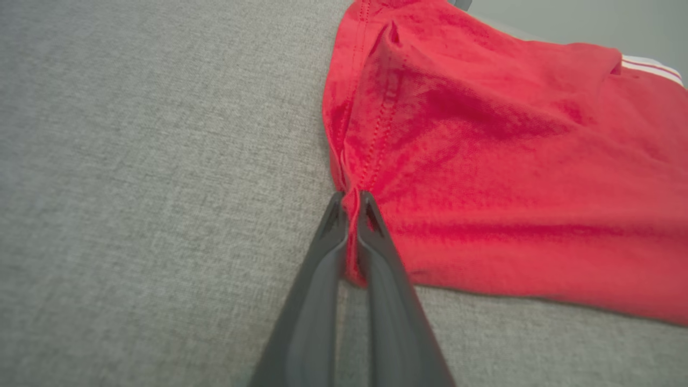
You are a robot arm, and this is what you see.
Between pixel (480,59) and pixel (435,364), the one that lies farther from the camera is pixel (480,59).
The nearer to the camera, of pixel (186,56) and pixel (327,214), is pixel (327,214).
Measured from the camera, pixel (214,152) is 4.0 inches away.
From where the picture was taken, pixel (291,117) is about 4.7 inches away.
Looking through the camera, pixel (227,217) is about 3.6 inches away.
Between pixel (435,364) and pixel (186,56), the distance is 6.3 inches.
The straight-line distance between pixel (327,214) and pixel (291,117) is 2.2 inches.
